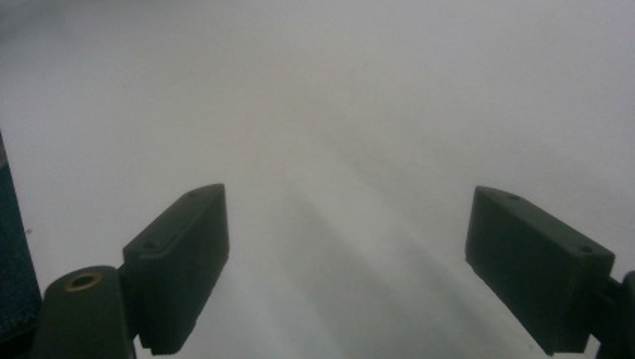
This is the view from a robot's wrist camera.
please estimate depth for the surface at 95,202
6.5 inches
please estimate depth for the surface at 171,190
6.4 inches
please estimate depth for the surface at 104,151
7.2 inches
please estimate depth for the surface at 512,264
3.1 inches
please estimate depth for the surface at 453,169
5.8 inches
